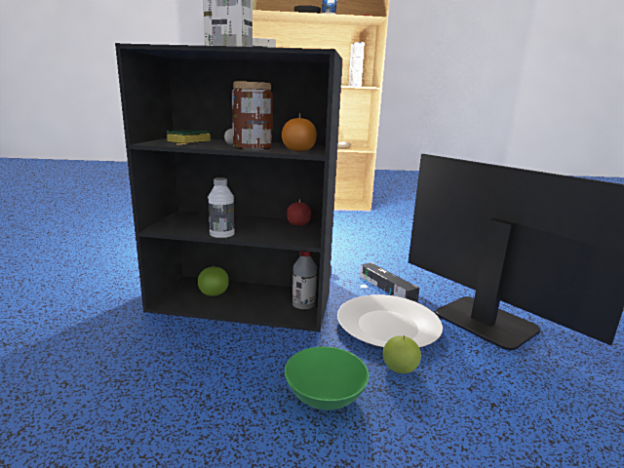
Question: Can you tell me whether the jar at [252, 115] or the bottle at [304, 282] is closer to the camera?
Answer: jar

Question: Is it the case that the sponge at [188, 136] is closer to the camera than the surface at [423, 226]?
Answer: Yes

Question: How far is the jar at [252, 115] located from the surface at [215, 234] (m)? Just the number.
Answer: 0.290

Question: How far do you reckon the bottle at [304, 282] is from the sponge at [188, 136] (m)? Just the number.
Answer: 0.462

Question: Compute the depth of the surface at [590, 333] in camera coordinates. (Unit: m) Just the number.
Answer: 0.871

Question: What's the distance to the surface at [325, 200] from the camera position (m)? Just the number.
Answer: 0.885

